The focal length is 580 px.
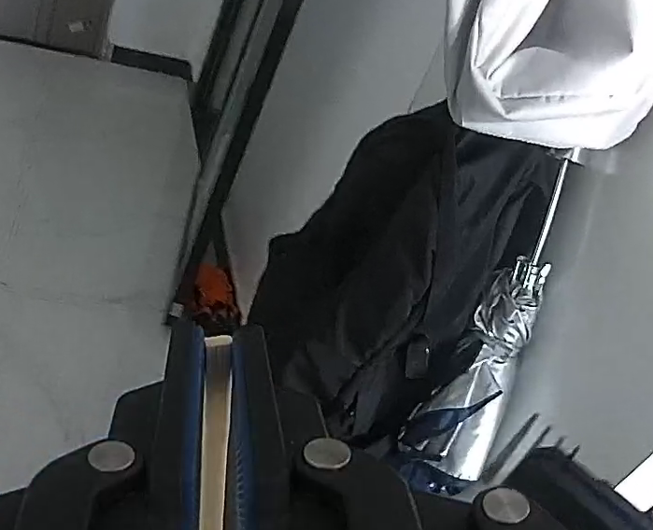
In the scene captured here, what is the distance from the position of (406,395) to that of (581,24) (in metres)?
0.341

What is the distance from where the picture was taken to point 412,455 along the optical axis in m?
0.506

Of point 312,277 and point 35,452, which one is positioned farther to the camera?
point 35,452

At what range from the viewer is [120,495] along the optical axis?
0.072m

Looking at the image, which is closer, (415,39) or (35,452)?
(415,39)

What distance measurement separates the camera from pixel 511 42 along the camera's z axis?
367 mm

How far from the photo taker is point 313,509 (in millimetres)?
74

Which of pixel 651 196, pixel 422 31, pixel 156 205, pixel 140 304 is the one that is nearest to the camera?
pixel 651 196

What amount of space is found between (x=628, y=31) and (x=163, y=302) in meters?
1.075

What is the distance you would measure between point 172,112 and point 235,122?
118.6cm

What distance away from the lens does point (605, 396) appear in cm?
41.8

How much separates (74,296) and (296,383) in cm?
77.1

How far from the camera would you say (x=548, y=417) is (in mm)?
468

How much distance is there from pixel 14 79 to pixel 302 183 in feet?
4.463

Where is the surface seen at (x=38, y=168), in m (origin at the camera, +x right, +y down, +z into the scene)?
(-0.772, -0.255, 1.404)

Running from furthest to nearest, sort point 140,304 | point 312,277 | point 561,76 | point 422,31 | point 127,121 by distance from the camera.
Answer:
1. point 127,121
2. point 140,304
3. point 422,31
4. point 312,277
5. point 561,76

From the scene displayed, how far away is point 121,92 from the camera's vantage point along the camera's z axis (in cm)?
196.3

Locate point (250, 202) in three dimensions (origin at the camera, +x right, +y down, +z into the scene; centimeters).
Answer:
(-16.6, -13.8, 125.7)

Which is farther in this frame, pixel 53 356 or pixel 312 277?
pixel 53 356

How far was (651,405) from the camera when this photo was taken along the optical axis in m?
0.377

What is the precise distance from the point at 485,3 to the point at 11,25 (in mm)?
2256

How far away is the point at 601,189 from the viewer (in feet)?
1.472

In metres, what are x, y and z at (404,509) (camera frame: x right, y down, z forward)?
(0.011, 0.032, 0.071)
